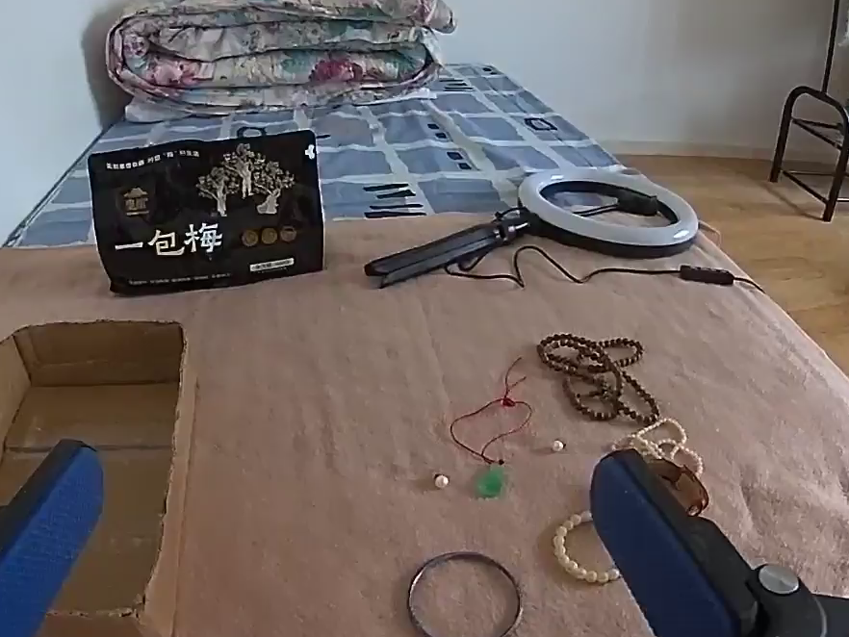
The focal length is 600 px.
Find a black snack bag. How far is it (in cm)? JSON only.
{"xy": [186, 214], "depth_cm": 58.3}
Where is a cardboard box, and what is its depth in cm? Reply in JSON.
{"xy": [106, 384], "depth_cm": 47.7}
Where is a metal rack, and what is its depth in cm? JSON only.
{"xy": [833, 132], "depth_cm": 144.5}
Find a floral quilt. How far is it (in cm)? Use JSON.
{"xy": [293, 32], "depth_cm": 116.5}
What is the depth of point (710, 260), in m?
0.636
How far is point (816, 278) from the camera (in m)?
1.157
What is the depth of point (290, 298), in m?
0.598
